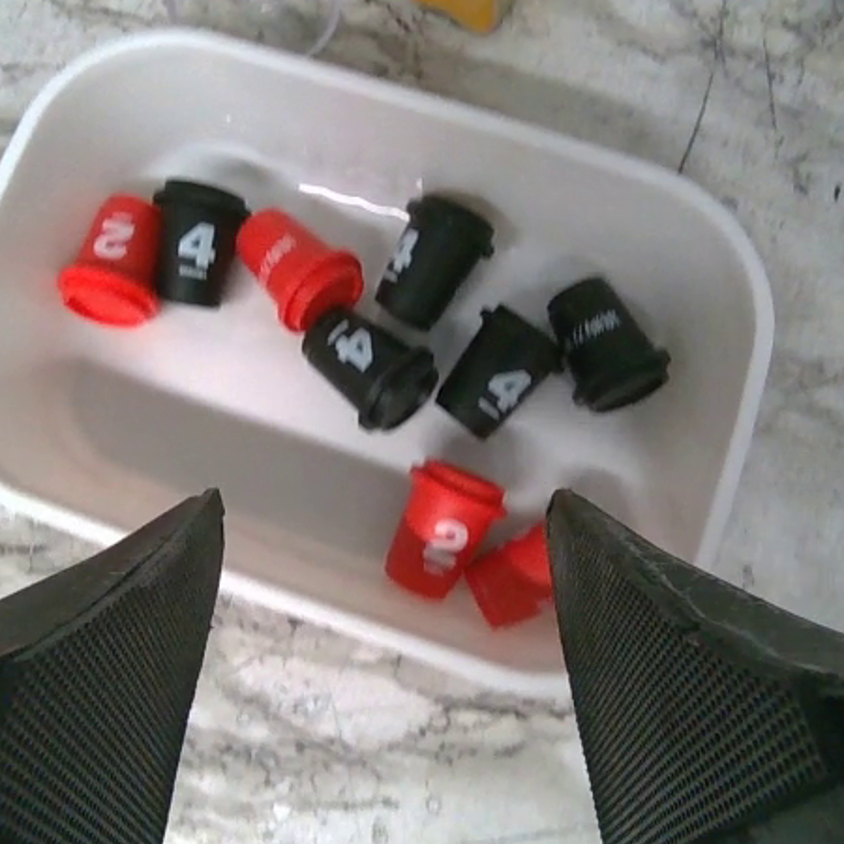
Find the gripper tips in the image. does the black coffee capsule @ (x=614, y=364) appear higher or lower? Higher.
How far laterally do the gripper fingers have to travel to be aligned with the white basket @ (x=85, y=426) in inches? Left by 4 inches.
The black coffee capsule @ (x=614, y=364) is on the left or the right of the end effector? Right.
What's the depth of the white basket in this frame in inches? Approx. 11 inches.
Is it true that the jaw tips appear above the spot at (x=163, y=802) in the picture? Yes.
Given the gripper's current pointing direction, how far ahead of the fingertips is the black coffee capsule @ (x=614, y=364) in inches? Approx. 4 inches.
